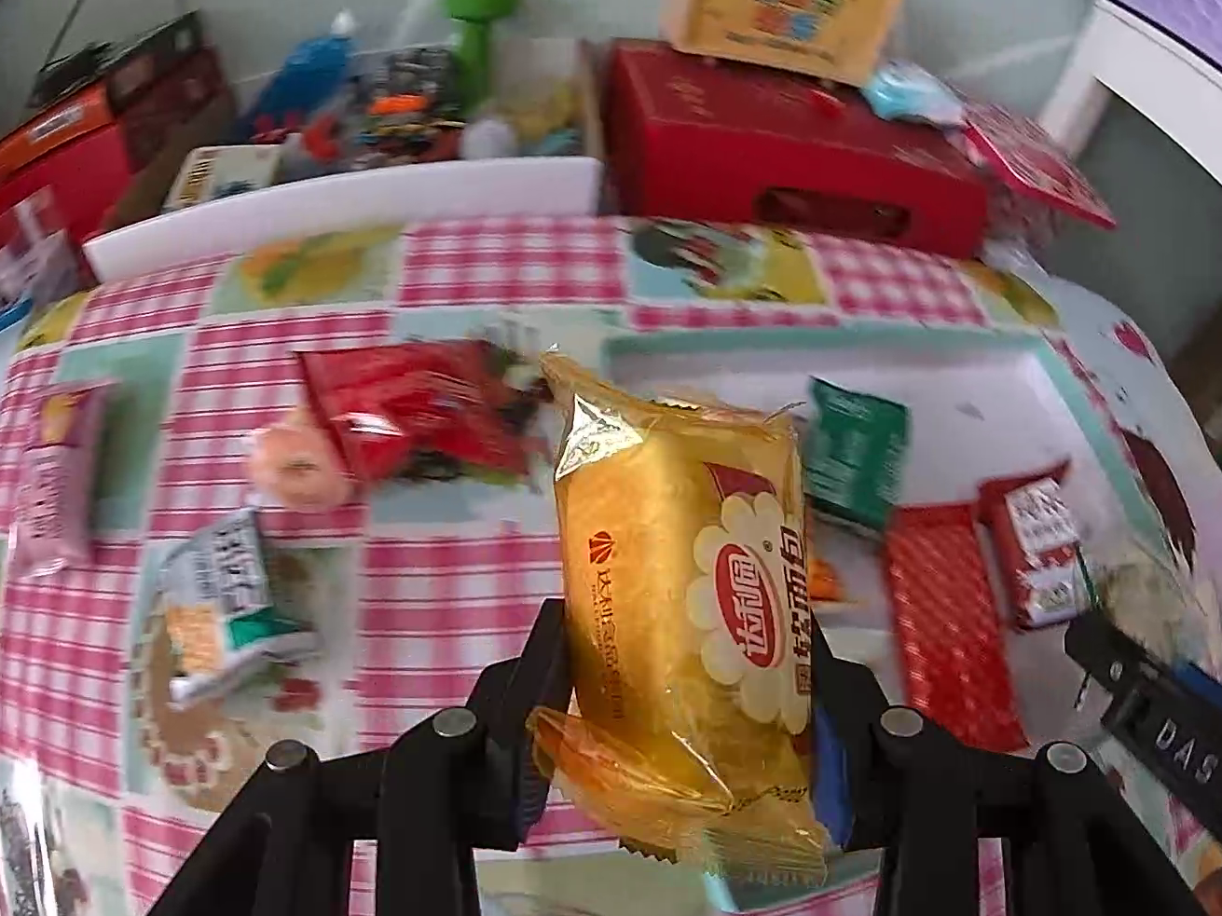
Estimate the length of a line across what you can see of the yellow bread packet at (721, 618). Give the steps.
True size ~ 4.3 cm
Edge pixels: (567, 613), (810, 621)
Size in the image = sqrt((810 - 567)**2 + (621 - 613)**2) = 243 px
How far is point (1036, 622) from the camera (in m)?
0.212
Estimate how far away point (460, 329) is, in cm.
26.6
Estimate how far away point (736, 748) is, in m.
0.081
